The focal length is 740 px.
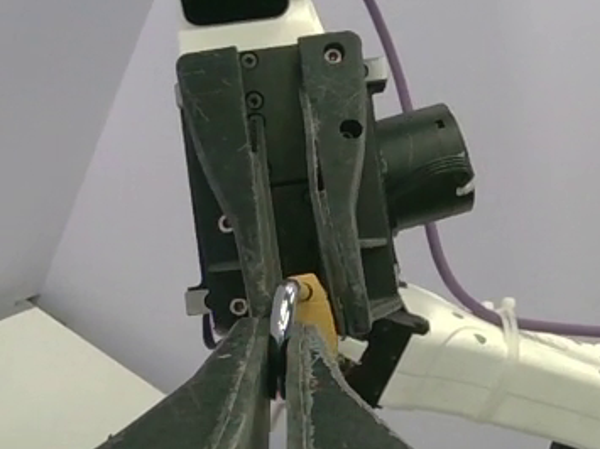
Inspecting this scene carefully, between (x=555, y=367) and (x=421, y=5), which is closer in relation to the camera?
(x=555, y=367)

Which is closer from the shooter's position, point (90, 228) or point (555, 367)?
point (555, 367)

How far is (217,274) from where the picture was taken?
260mm

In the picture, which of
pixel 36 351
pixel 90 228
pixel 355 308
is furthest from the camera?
pixel 90 228

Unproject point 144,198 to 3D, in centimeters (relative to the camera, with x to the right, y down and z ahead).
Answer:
(-21.1, -3.5, 100.1)

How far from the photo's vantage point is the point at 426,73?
2.905 ft

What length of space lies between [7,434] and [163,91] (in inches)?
18.18

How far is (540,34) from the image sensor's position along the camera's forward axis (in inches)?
33.08

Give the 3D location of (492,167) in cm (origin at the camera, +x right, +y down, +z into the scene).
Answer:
(23.2, -6.8, 88.3)

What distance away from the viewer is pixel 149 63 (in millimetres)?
968

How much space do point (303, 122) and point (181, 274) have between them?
2.503 feet

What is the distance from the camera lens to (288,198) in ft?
0.873

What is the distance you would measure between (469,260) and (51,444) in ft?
1.750

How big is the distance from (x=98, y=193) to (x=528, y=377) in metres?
0.756

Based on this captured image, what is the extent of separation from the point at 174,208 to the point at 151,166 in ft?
0.212

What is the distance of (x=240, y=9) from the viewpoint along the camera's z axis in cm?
28.4

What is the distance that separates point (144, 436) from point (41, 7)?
0.779 meters

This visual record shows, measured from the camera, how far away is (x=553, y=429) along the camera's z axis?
0.412m

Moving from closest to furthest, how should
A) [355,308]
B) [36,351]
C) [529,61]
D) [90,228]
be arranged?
[355,308]
[529,61]
[36,351]
[90,228]

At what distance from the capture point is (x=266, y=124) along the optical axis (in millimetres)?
268

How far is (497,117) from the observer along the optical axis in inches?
34.29

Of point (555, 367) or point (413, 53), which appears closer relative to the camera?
point (555, 367)

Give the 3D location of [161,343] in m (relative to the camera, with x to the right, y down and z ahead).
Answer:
(-0.194, 0.167, 1.026)
